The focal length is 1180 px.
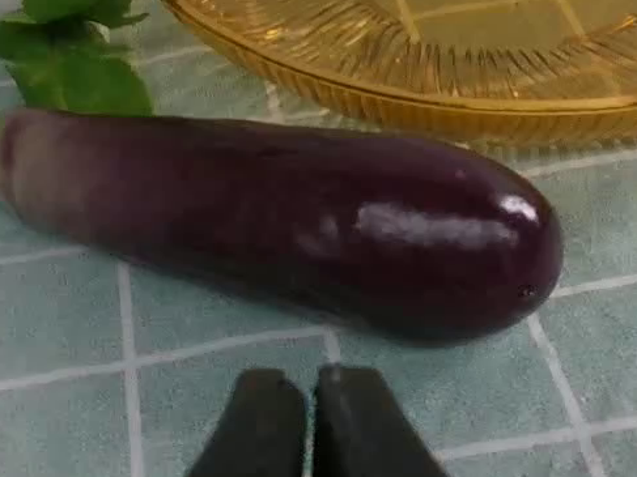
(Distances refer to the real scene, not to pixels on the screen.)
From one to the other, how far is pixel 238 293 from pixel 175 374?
0.024 metres

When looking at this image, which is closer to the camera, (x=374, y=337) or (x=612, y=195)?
(x=374, y=337)

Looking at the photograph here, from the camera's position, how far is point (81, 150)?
0.925ft

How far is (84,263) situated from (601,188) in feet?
0.443

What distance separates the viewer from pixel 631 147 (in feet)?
1.050

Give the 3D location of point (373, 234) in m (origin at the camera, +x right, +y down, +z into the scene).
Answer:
(0.011, -0.001, 0.246)

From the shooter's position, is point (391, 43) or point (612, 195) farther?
point (391, 43)

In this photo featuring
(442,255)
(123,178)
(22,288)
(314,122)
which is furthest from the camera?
(314,122)

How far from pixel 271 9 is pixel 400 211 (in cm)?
14.7

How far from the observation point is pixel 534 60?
34.7cm

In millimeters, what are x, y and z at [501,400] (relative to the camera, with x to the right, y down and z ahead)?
(40, 36, 266)

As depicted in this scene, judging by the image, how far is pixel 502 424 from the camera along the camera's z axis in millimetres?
262

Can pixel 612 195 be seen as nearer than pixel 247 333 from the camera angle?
No

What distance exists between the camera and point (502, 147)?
0.320 metres

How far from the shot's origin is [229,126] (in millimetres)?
270

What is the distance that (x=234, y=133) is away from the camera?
0.267 metres

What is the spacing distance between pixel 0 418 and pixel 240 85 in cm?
12.5

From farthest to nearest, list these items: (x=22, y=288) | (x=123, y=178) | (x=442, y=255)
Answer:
(x=22, y=288) > (x=123, y=178) > (x=442, y=255)

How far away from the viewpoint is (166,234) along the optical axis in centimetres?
26.9

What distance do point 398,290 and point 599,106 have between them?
75 mm

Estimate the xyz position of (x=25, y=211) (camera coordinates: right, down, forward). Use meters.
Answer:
(-0.075, -0.007, 0.299)

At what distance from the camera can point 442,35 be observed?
36.0 cm

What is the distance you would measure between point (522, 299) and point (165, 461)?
85 mm
